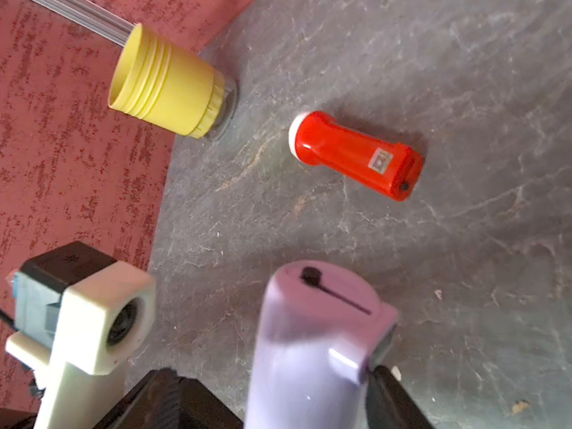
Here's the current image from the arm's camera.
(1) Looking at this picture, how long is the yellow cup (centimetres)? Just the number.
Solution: 17.1
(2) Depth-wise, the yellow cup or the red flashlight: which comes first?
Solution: red flashlight
